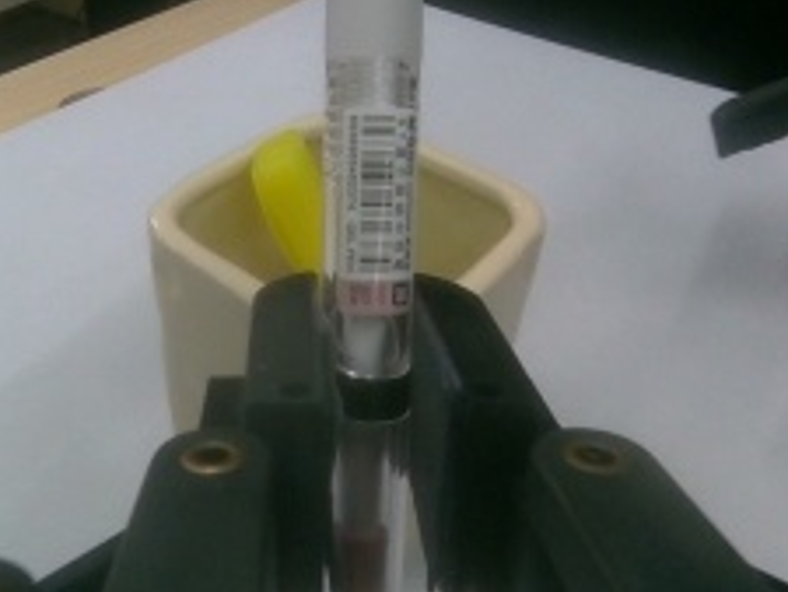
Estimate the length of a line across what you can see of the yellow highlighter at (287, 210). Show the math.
Physical size: about 3.4 cm
Edges: (287, 131), (287, 260)
Size in the image = 260 - 131 = 129 px
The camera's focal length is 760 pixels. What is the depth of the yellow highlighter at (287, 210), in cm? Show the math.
Depth = focal length * physical size / size in the image = 760 * 3.4 / 129 = 20.0 cm
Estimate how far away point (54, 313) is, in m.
0.316
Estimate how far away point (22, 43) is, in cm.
200.3
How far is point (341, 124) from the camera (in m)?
0.083
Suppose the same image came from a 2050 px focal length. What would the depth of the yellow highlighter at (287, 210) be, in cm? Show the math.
Depth = focal length * physical size / size in the image = 2050 * 3.4 / 129 = 54.0 cm
